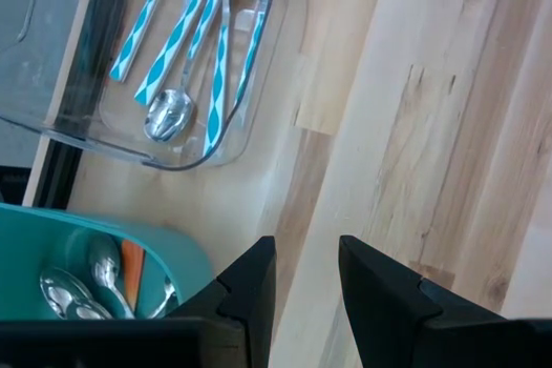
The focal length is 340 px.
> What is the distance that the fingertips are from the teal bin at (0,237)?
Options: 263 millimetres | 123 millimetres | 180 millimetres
263 millimetres
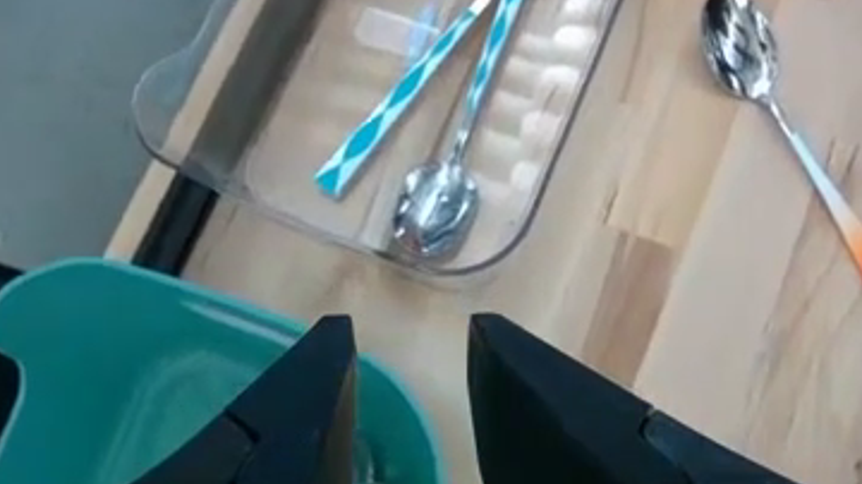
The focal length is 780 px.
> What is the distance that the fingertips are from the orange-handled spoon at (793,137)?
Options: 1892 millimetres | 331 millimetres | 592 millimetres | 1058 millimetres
331 millimetres
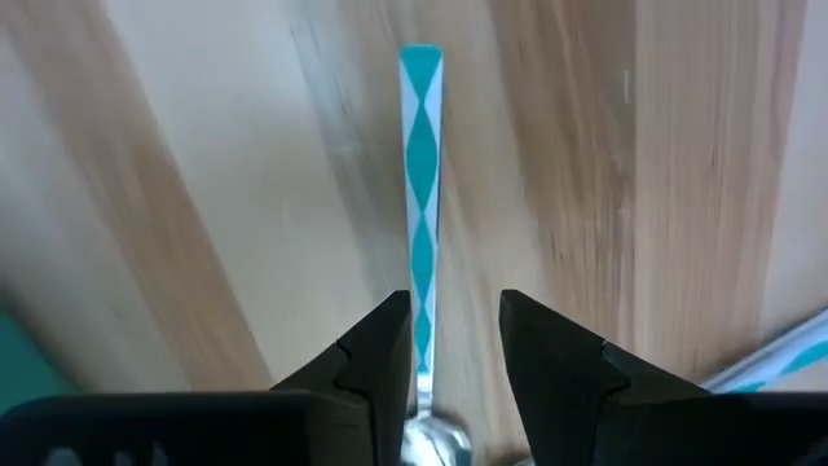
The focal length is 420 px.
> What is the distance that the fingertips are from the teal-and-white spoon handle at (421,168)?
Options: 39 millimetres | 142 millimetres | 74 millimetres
39 millimetres
